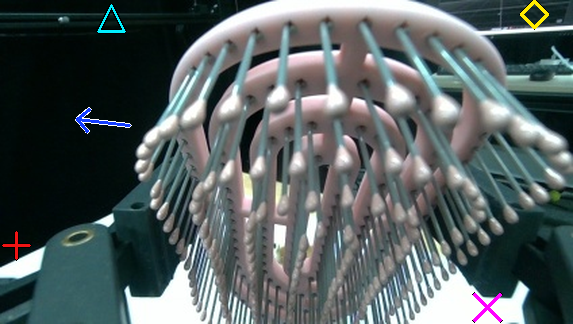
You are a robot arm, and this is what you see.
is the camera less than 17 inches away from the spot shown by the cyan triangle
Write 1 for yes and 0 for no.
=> 0
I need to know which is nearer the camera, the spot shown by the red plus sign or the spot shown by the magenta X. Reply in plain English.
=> The spot shown by the magenta X is the nearer one.
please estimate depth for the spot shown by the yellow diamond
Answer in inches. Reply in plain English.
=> It's 45.5 inches away.
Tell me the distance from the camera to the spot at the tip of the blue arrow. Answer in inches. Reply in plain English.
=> The camera is 40.0 inches from the spot at the tip of the blue arrow.
